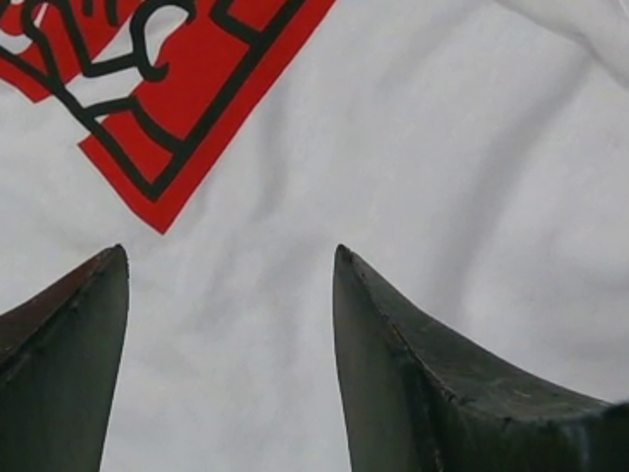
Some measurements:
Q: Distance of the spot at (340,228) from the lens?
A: 0.280 metres
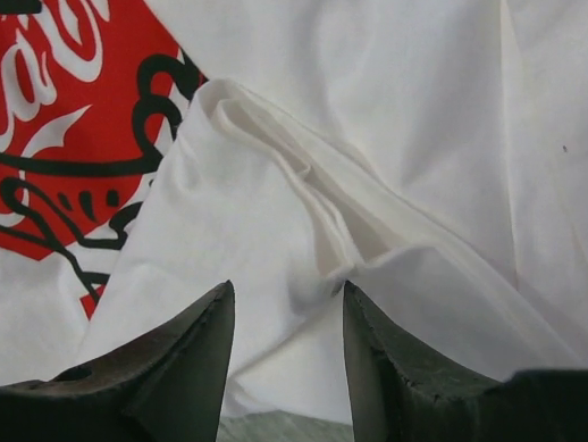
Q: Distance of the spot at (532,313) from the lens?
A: 0.149 metres
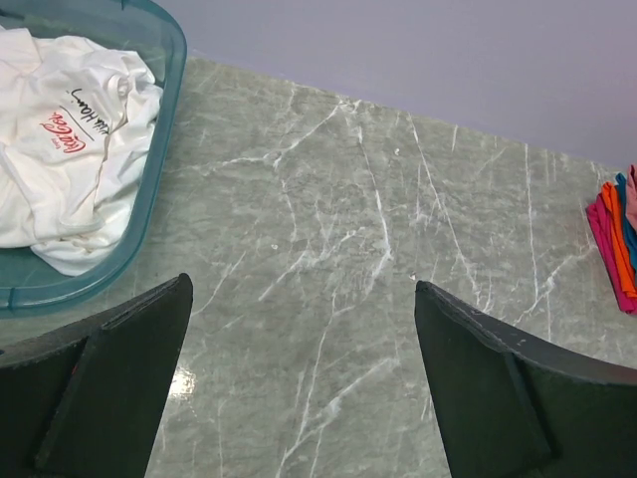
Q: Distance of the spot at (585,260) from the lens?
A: 0.610 metres
